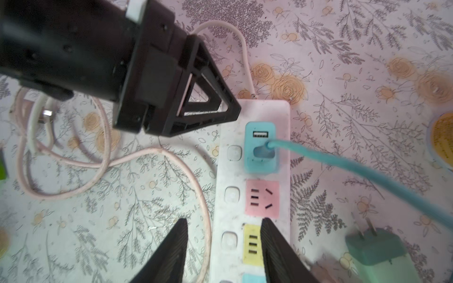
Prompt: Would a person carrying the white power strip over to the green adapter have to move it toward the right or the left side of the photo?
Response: right

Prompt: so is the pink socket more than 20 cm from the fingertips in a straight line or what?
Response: nope

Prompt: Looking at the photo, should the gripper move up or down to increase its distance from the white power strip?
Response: down

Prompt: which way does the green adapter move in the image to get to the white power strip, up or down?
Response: up

